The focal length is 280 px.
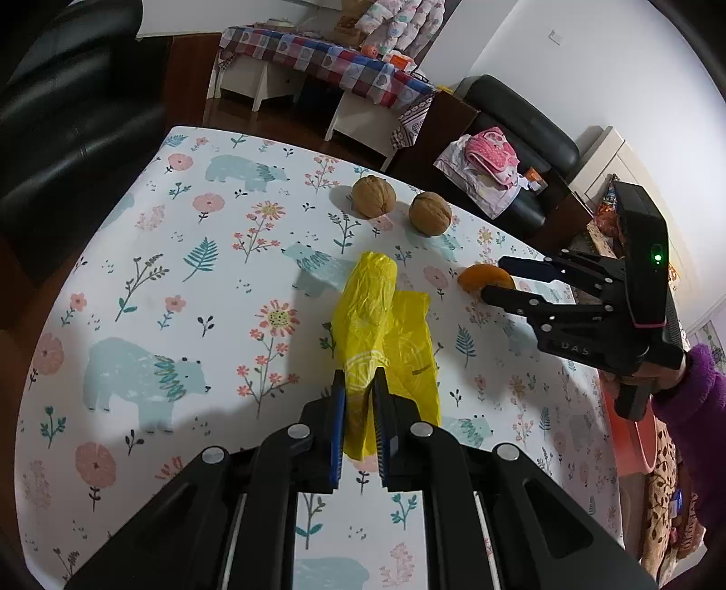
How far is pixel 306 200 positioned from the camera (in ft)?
0.649

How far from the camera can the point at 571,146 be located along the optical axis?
1144 mm

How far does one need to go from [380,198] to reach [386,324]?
11.0 centimetres

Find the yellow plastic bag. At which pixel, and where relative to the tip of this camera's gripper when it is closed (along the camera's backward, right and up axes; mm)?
[381, 327], offset (7, 9, 26)

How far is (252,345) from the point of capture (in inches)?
4.98

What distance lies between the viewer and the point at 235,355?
0.120 metres

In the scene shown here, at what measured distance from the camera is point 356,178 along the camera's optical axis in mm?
228

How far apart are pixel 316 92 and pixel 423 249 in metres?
1.904

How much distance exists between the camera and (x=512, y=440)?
0.158 meters

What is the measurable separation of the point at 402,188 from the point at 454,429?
0.696 ft

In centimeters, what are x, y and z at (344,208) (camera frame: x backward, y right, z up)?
(-20.9, -1.3, 7.8)

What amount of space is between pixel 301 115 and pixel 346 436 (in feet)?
6.034

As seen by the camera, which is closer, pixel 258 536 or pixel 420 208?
pixel 258 536

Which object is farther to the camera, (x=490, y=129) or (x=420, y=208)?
(x=490, y=129)

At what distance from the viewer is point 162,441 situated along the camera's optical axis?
8.5 centimetres

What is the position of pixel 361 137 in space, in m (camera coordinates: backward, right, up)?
(-1.246, 0.006, 0.874)

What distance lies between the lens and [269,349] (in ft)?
0.424

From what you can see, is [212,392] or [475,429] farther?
[475,429]
